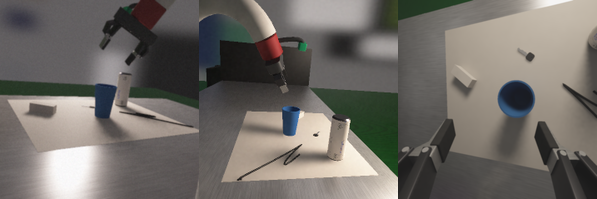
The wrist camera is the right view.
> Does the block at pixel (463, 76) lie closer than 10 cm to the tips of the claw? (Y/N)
N
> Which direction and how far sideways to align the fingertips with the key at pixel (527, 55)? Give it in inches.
right by 3.1 in
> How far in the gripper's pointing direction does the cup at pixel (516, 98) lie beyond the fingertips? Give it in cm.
17.4 cm
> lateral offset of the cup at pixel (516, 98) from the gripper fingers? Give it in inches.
right by 2.1 in
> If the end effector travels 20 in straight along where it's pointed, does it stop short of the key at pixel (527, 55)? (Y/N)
N
